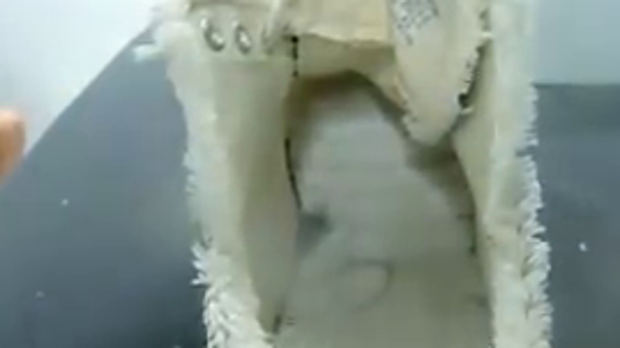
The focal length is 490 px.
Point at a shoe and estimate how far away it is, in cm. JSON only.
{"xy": [420, 227], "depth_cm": 17.7}
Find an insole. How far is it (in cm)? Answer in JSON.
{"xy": [383, 330], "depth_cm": 13.8}
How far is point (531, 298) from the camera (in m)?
0.09
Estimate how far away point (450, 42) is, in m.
0.14
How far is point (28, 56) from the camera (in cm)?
129.8
